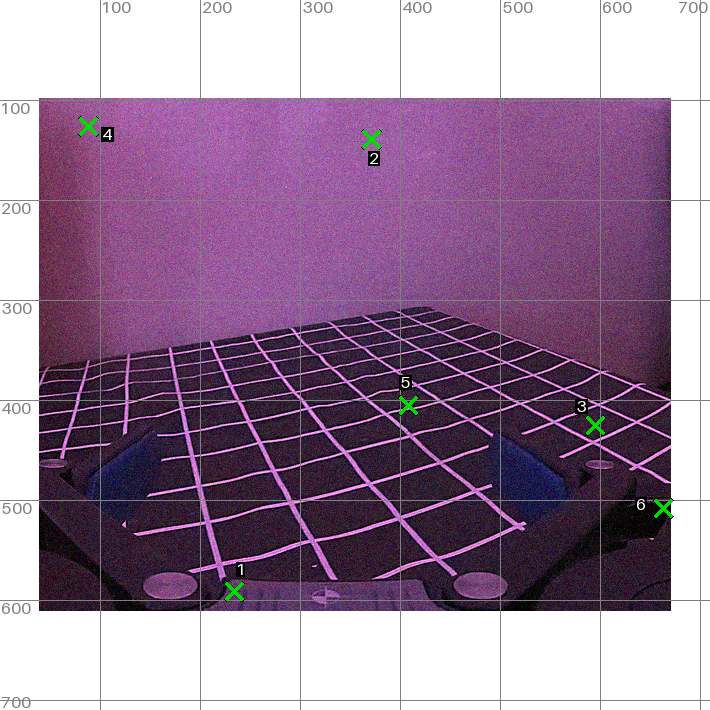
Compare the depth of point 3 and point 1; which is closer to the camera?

Point 1

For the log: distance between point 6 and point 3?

271 mm

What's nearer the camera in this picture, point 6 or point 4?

Point 6

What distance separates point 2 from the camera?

597 mm

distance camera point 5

385 mm

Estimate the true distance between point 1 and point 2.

611 mm

